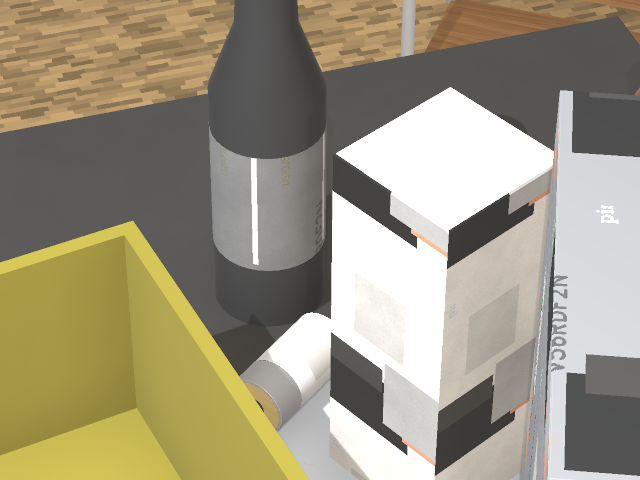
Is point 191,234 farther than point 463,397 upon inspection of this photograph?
Yes

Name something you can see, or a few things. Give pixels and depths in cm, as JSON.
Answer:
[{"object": "battery", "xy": [291, 369], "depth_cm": 108.0}]

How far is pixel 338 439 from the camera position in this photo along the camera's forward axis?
3.481 ft

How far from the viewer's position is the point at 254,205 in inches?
43.15

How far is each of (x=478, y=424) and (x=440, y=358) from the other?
6.8cm

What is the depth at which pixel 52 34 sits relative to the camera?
286.5 cm

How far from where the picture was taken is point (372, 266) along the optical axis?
3.170 ft

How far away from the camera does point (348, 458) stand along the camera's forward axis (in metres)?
1.062

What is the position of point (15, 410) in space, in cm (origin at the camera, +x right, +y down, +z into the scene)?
(-15.0, 8.4, 106.0)

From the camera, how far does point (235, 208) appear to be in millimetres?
1103

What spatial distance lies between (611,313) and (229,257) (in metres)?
0.396

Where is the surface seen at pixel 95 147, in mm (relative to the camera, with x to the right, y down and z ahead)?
(-132, -54, 1266)

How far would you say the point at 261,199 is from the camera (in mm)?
1093

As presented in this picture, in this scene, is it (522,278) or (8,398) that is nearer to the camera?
(522,278)

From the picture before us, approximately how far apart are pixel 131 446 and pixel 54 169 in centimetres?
23.2

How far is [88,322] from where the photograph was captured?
1.047 meters

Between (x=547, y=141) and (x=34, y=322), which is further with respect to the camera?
(x=547, y=141)

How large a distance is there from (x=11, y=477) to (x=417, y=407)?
21.4cm
